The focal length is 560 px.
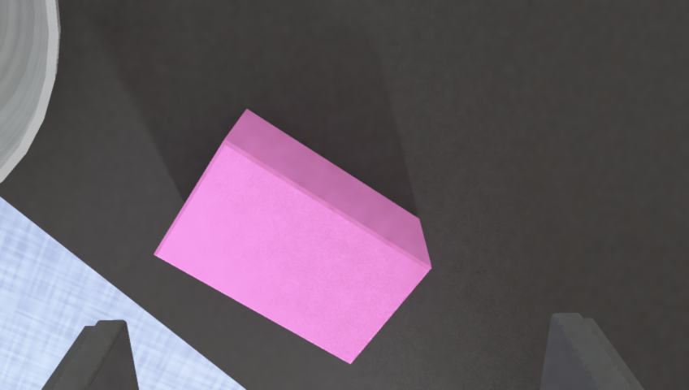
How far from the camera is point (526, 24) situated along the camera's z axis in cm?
21.6

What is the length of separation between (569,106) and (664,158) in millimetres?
48

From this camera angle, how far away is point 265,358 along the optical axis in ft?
0.912

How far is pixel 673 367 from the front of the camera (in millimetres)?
277

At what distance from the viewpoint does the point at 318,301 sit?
21.2 cm

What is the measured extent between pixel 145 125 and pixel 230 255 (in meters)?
0.071

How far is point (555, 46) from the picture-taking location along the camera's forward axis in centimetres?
21.9

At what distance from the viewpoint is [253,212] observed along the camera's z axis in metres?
0.199

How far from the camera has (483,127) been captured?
0.232 m

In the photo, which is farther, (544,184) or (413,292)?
(413,292)

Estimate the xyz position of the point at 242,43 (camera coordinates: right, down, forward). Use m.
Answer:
(-0.040, -0.059, 0.221)

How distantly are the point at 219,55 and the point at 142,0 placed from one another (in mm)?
35

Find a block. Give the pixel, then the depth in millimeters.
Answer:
(297, 240), 202 millimeters

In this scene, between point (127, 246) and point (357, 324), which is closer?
point (357, 324)

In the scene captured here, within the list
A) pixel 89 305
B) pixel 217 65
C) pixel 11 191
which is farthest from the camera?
pixel 89 305

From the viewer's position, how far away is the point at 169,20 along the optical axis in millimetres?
218

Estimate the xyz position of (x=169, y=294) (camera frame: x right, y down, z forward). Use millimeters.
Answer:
(-82, 47, 265)

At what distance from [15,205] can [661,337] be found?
30.4 cm
